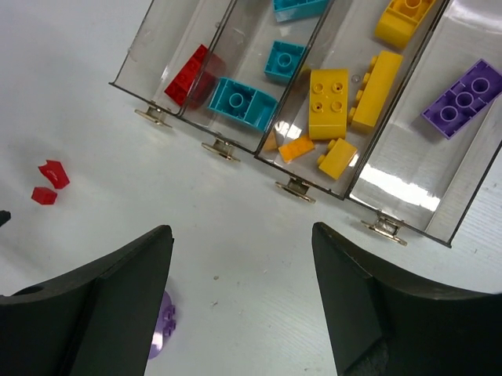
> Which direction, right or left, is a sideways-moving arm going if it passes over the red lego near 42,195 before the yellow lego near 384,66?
right
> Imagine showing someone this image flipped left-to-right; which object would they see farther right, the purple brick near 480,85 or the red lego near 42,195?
the red lego
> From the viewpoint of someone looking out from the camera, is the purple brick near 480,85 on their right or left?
right
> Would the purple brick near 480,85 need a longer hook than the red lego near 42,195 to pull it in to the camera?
no
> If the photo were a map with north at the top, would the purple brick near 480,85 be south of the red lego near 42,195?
no
